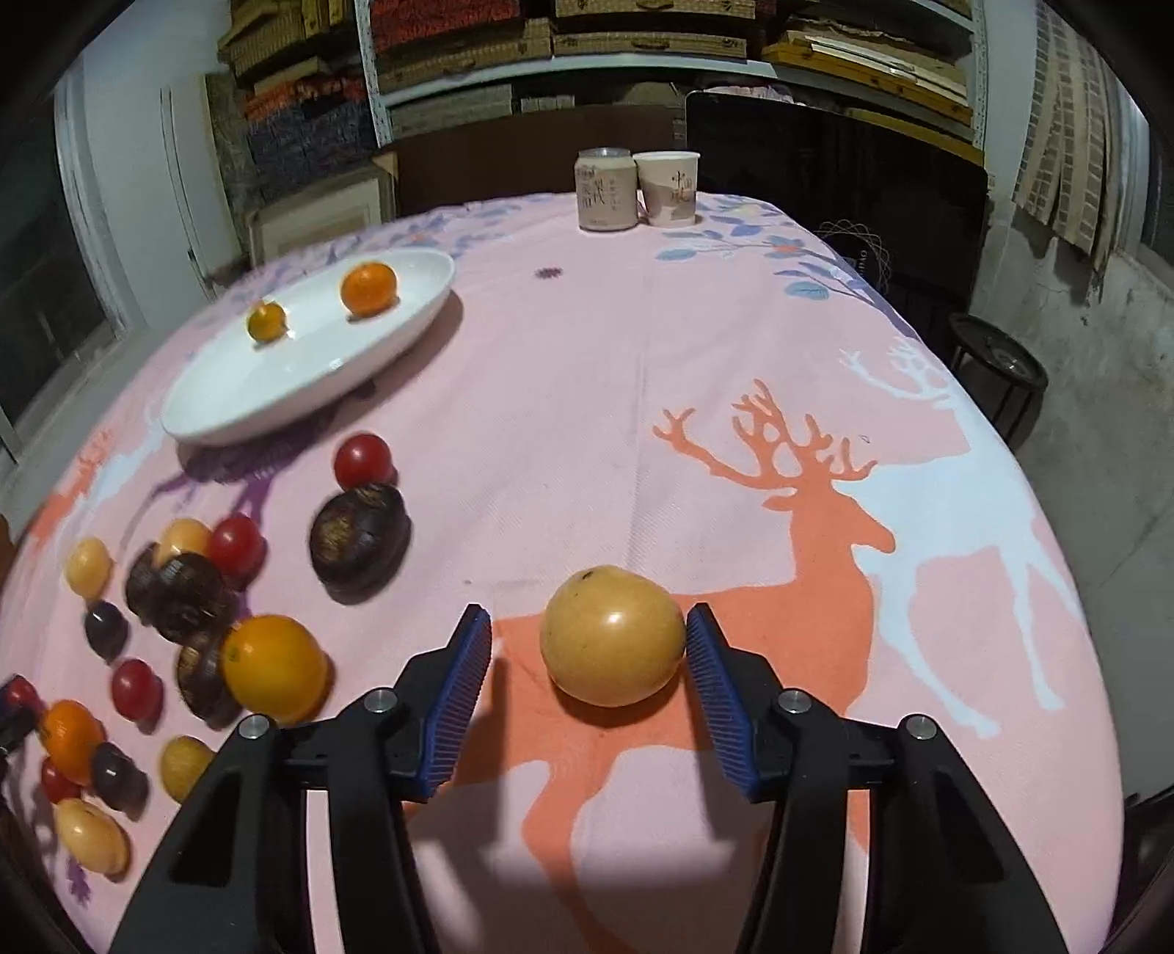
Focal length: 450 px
The depth at the paper cup is 0.385 metres.
Measured in 3D, the distance from the can seen at [606, 188] to the paper cup seen at [666, 188] is 0.064 metres.
In reality, the round yellow fruit is 0.040 metres wide.
Ranking the can and the round yellow fruit by depth, the farther comes out as the can.
